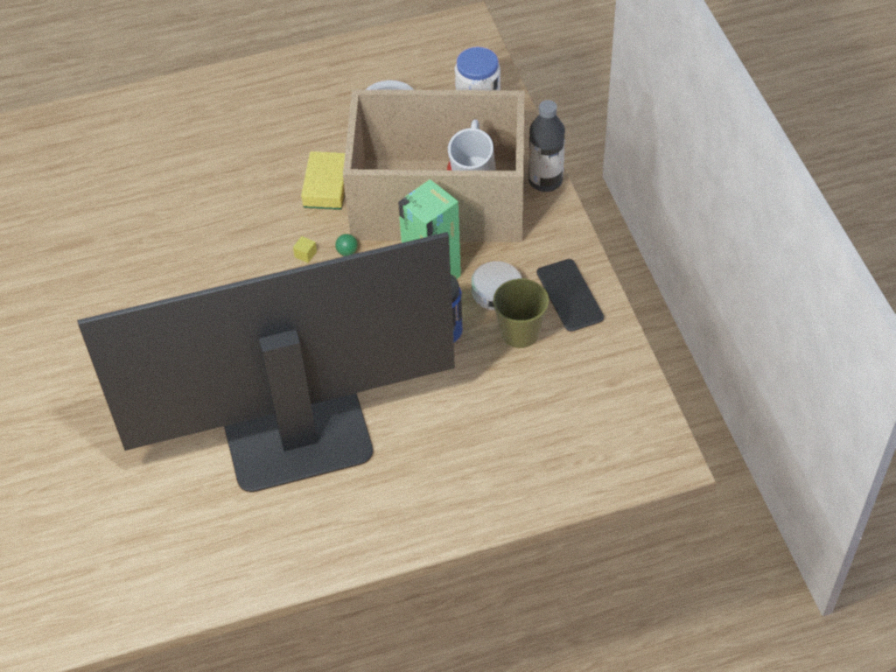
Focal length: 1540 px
Between the monitor located at (x=278, y=358) and the can located at (x=491, y=281), the greater distance from the camera belongs to the can.
From the lens, the sponge located at (x=324, y=181) is about 9.0 feet away.
Relative to the camera, the point at (x=564, y=259) sits at a depth of 8.7 feet.
Between the cup located at (x=520, y=311) and the point at (x=460, y=581), the more distant from the lens is the point at (x=460, y=581).
The point at (x=490, y=110) is at a depth of 8.9 feet.
From the can located at (x=491, y=281) to the monitor located at (x=278, y=358) it is 1.6 feet.
Measured from the camera, the point at (x=16, y=668) is 7.4 feet away.
